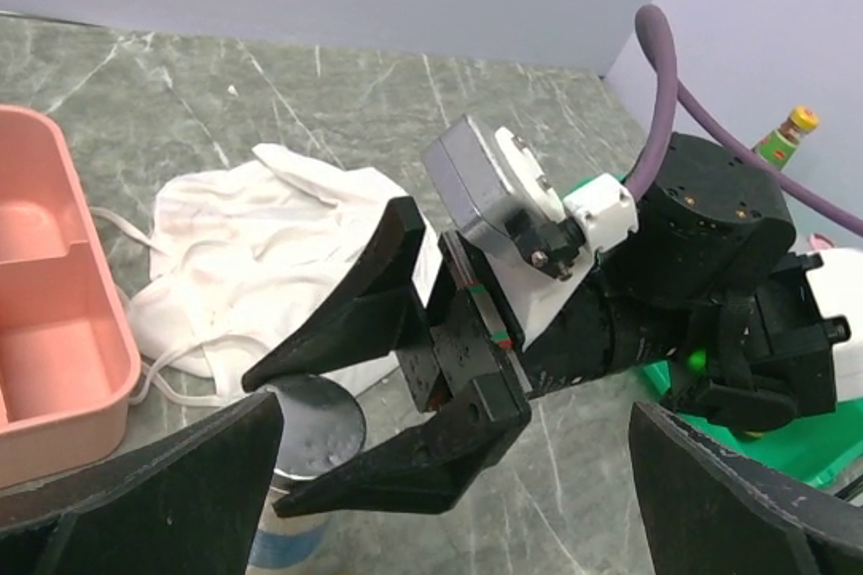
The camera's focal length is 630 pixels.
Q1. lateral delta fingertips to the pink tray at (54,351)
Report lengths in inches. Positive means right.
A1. -10.8

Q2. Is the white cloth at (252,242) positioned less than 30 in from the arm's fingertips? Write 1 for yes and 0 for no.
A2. 1

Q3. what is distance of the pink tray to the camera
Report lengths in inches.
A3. 15.9

